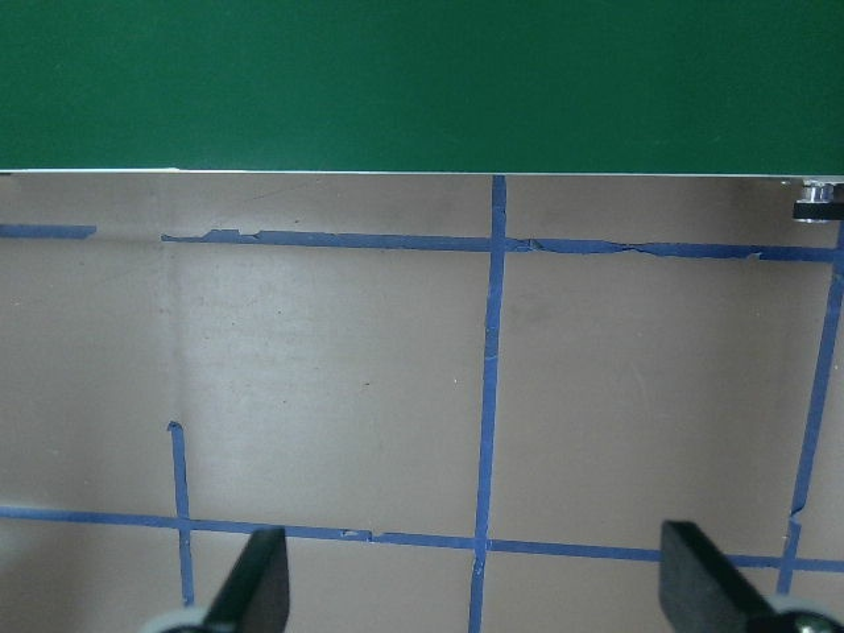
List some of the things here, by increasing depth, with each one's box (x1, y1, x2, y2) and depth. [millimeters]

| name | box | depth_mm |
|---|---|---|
| green board | [0, 0, 844, 175] | 349 |
| blue tape strip | [468, 175, 506, 633] | 434 |
| blue tape strip | [161, 229, 489, 252] | 457 |
| blue tape strip | [0, 224, 96, 240] | 469 |
| blue tape strip | [489, 539, 781, 568] | 487 |
| blue tape strip | [167, 422, 194, 607] | 504 |
| blue tape strip | [190, 520, 475, 550] | 510 |
| blue tape strip | [0, 506, 181, 529] | 522 |

